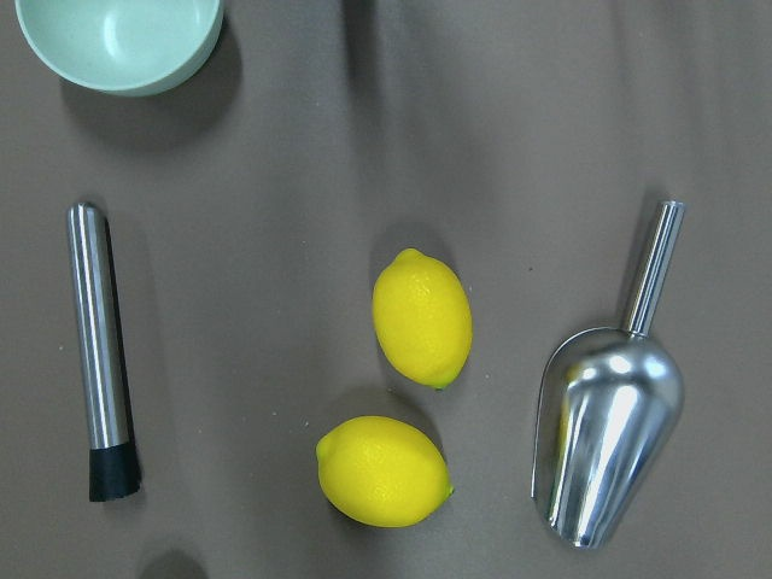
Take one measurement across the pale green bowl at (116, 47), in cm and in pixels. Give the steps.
Physical span: about 11.3 cm
Opposite edges: (33, 48), (212, 48)
Span in pixels = 212 - 33 = 179 px
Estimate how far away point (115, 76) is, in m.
0.395
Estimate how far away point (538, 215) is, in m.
0.405
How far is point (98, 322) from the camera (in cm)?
38.8
